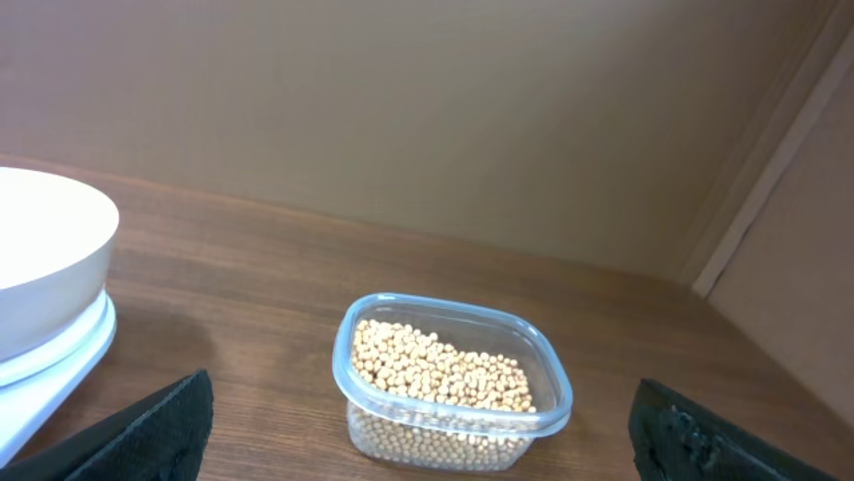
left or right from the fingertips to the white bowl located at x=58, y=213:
Left.
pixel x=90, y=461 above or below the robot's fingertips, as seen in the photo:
Below.
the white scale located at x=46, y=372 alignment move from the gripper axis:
9.1 in to the left, 4.4 in down.
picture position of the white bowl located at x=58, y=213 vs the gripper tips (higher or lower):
Higher.
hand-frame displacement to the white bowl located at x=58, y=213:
10.9 in to the left, 1.8 in down, 9.0 in forward.
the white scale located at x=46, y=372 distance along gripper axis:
5.1 in.
